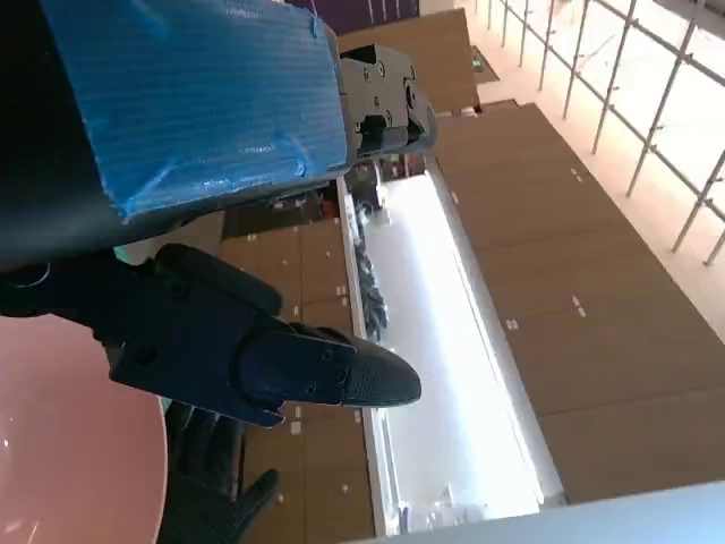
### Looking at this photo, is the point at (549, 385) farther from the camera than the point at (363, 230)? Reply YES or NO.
NO

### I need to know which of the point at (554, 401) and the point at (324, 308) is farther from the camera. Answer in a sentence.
The farther one is the point at (324, 308).

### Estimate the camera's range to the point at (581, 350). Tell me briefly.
Roughly 233 cm from the viewpoint.

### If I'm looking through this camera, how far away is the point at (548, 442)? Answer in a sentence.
The camera is 209 cm from the point at (548, 442).

